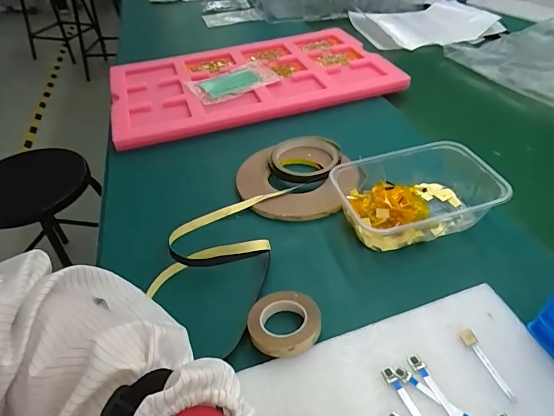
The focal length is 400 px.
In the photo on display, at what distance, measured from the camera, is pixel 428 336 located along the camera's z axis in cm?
33.1

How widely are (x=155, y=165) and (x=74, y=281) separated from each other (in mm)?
269

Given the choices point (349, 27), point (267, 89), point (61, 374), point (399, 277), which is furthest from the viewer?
point (349, 27)

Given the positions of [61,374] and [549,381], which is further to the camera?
[549,381]

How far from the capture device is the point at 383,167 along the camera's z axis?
1.580 feet

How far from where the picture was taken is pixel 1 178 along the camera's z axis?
1.083 metres

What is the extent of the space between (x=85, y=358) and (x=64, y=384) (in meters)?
0.021

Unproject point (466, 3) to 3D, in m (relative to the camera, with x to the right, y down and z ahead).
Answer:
(0.484, -0.521, 1.017)

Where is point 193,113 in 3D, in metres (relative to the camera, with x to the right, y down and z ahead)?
(-0.132, -0.150, 0.635)

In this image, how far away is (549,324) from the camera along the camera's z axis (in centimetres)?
31.7

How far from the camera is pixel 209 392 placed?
23.2 centimetres

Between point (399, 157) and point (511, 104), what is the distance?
40.7 cm

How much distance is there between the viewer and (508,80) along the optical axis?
2.266 ft

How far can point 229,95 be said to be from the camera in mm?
677

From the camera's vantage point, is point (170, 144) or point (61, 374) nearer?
point (61, 374)

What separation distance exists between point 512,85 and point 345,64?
289 millimetres

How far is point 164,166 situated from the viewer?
0.575m

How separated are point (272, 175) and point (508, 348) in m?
0.315

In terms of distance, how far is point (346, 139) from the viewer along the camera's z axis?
0.682 m

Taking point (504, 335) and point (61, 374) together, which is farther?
point (504, 335)

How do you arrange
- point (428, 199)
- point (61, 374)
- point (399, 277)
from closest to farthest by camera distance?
point (61, 374)
point (399, 277)
point (428, 199)

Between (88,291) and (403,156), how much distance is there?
35.9cm

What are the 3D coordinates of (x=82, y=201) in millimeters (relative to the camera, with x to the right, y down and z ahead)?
(-631, -22, 1297)
